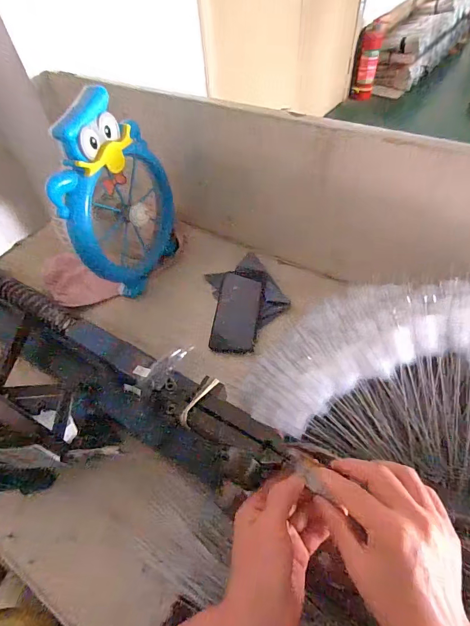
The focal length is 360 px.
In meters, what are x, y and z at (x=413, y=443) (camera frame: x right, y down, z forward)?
(0.210, 0.153, 0.421)

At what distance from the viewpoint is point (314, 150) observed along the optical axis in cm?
53.6

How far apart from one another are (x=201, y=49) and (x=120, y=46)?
0.358 m

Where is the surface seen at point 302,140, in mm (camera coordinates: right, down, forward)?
(100, -255, 529)

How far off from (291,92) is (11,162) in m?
1.632

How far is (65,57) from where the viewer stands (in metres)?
1.031

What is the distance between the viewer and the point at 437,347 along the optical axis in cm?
38.4

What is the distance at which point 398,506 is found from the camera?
25.6 cm

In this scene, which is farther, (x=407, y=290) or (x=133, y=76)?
(x=133, y=76)

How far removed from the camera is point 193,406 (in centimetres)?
36.2

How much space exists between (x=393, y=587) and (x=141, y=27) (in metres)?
1.587

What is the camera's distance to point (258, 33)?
1.771 metres

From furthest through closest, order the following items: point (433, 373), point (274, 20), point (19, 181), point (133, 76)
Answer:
point (274, 20) > point (133, 76) > point (19, 181) > point (433, 373)

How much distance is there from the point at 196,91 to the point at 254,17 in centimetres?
57.1

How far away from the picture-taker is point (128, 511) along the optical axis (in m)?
0.480

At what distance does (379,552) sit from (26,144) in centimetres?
129.1

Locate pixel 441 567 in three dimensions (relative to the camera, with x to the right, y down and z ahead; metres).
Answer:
(0.140, 0.173, 0.243)

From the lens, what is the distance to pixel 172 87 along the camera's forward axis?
140.9 cm

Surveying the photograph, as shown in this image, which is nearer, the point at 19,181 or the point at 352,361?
the point at 352,361

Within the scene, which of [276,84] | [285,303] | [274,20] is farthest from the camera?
[276,84]

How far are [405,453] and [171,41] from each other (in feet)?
5.075

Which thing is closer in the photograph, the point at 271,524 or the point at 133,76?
the point at 271,524

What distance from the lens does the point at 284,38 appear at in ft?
6.106
